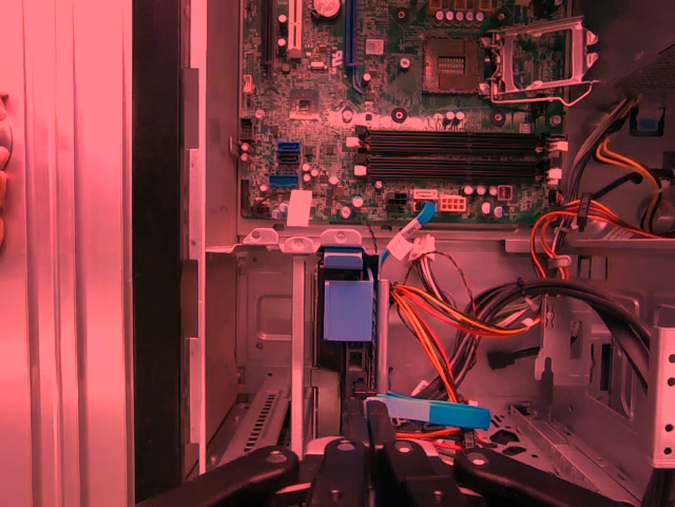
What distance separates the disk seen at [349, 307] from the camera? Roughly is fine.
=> 18 centimeters
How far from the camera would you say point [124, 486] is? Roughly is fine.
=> 35 centimeters
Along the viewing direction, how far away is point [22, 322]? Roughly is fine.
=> 34 centimeters
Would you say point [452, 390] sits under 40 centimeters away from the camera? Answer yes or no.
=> Yes
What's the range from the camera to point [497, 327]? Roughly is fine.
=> 26 centimeters
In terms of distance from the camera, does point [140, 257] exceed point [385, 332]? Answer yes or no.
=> No
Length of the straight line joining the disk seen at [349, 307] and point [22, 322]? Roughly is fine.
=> 31 centimeters
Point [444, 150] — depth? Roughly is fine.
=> 31 centimeters
